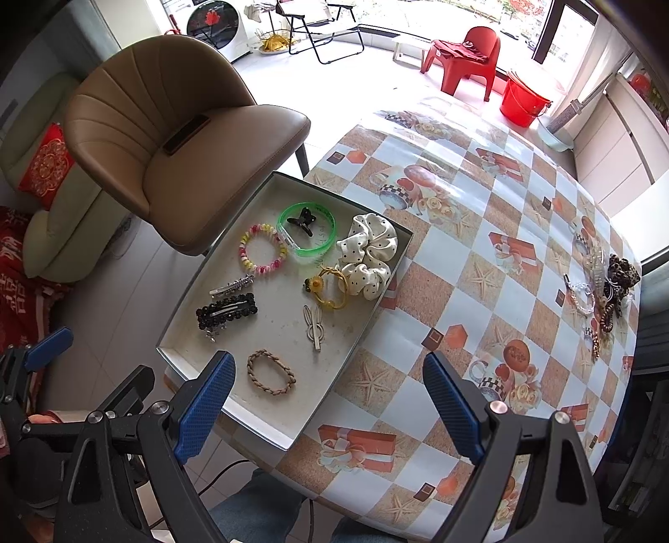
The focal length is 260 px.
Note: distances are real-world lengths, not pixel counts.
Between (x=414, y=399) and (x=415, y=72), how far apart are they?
1993mm

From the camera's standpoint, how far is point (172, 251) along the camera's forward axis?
999 mm

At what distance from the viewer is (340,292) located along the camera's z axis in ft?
1.01

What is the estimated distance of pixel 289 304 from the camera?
0.31m

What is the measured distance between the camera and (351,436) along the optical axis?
26.5cm

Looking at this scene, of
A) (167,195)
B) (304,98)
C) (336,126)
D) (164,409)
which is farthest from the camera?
(304,98)

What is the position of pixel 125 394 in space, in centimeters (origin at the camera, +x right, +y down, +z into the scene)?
(-11.0, 5.9, 9.8)

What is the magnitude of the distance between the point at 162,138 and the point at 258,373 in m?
0.82

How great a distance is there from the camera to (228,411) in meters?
0.25

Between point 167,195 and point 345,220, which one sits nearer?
point 345,220

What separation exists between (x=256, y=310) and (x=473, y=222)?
0.33 meters

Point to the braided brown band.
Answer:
(271, 373)

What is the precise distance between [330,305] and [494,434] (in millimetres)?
242

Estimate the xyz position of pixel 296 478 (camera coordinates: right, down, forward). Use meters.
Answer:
(-0.038, 0.236, 0.248)

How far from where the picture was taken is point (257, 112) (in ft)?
1.95

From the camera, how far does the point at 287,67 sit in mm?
1366

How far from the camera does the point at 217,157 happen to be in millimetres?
553
